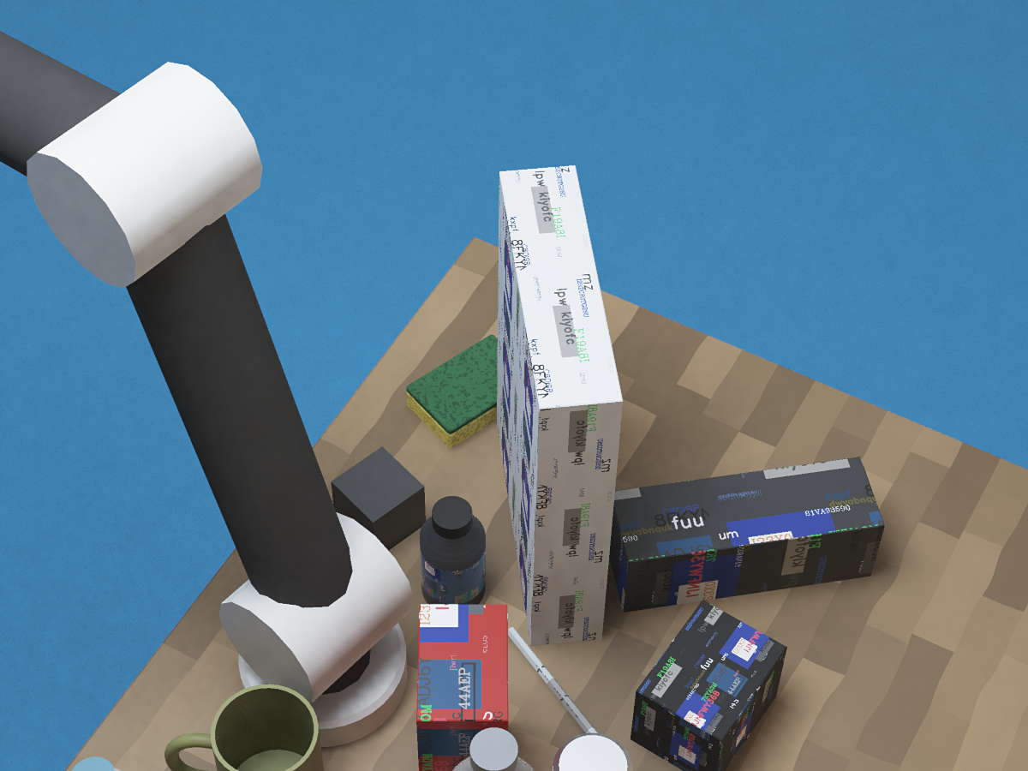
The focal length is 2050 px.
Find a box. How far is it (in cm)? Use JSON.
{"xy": [744, 534], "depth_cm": 154.2}
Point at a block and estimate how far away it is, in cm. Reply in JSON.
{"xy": [381, 498], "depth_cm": 158.2}
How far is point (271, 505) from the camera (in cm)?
135.5
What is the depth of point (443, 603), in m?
1.57
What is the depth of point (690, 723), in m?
1.44
